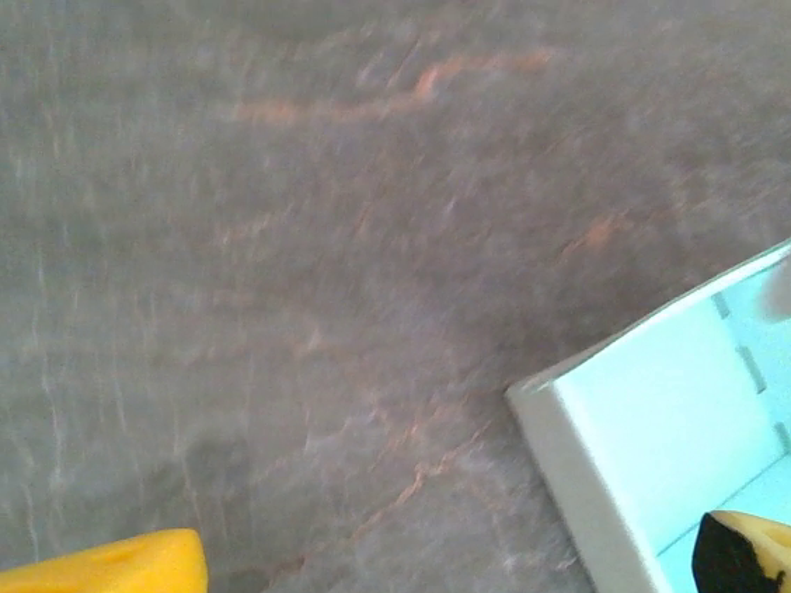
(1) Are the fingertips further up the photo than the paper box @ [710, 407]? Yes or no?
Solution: no
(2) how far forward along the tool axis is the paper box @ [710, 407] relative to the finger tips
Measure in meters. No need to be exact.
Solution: 0.17m
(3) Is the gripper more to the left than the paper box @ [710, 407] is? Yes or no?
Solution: yes
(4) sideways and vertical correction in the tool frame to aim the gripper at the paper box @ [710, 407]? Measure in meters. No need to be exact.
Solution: right 0.14m; down 0.08m
